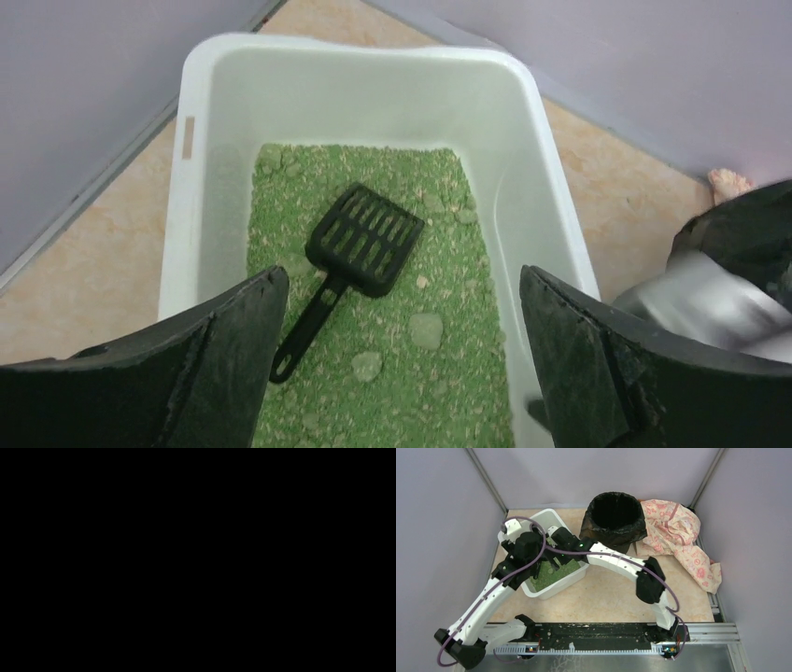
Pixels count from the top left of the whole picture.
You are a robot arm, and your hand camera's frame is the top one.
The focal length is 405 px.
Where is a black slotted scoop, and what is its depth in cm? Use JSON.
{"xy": [360, 246], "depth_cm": 41.3}
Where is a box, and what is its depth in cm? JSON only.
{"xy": [373, 56], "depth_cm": 37.5}
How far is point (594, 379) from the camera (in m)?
0.091
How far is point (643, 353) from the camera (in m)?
0.074
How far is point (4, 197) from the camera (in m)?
0.379
